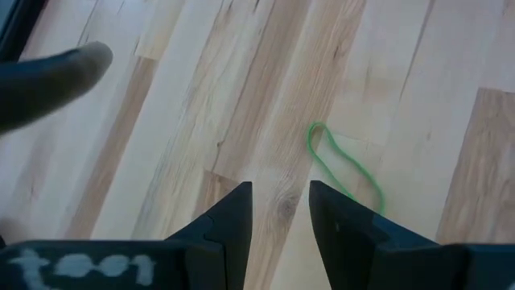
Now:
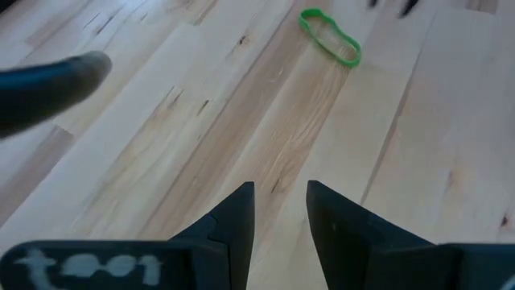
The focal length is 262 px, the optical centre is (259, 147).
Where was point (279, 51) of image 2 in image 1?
out of view
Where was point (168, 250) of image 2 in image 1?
on the gripper
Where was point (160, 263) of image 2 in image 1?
on the gripper
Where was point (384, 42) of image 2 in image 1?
out of view
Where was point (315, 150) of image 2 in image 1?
[366, 14]
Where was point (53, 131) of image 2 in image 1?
[138, 61]
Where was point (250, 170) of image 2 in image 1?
[311, 46]
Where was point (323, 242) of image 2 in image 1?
on the gripper
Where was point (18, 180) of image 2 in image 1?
[128, 103]
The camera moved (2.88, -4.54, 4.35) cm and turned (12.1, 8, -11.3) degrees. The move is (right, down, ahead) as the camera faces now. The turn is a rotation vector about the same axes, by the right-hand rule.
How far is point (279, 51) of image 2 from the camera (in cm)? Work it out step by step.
Match in image 1: out of view, so can't triangulate
Estimated depth ~ 23.0 cm
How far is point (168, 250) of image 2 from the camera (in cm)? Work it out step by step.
Match in image 1: it moves with the camera, so can't triangulate
Estimated depth ~ 3.5 cm
